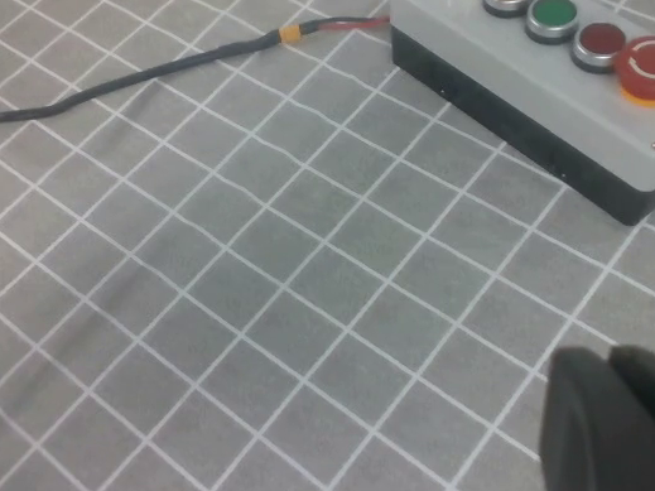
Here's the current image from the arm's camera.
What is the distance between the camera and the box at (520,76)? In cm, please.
approximately 43.8 centimeters
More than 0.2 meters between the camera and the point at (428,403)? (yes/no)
yes
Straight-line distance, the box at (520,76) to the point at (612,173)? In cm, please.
approximately 7.5 centimeters
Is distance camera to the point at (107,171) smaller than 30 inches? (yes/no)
yes
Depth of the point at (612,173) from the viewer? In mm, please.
approximately 430 millimeters
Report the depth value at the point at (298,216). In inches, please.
approximately 18.9 inches
